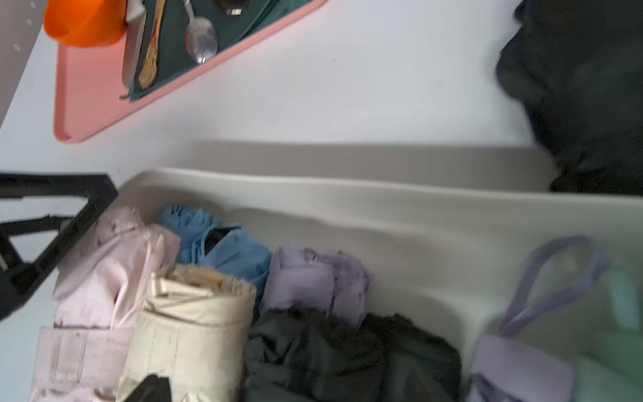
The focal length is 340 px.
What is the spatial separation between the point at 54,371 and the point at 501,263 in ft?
0.91

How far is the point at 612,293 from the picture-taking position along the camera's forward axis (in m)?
0.18

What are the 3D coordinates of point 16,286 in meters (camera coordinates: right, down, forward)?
(-0.138, 0.036, 0.139)

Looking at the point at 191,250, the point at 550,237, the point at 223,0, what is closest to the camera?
the point at 550,237

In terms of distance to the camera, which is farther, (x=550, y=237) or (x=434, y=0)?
(x=434, y=0)

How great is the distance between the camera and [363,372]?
16.5 centimetres

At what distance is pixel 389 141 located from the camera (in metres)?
0.28

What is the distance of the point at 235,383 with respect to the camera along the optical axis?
165 mm

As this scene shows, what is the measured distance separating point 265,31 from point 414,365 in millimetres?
300

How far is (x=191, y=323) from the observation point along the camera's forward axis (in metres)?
0.16

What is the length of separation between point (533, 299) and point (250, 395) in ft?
0.58

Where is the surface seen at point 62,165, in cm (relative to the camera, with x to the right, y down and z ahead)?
(-32.0, -4.1, 38.5)

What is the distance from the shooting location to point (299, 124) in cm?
30.7

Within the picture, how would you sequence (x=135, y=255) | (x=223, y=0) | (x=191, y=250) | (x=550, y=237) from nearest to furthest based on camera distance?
(x=135, y=255) < (x=550, y=237) < (x=191, y=250) < (x=223, y=0)

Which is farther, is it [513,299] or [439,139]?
[439,139]

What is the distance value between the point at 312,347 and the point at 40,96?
0.53 metres

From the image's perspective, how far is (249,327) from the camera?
0.18 m

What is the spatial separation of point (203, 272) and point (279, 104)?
0.596 ft

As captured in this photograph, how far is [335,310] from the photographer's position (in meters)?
0.21

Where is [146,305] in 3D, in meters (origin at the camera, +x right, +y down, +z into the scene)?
(-0.094, 0.052, 0.173)

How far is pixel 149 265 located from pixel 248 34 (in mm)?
252

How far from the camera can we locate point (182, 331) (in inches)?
6.32

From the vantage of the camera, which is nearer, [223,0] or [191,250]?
[191,250]
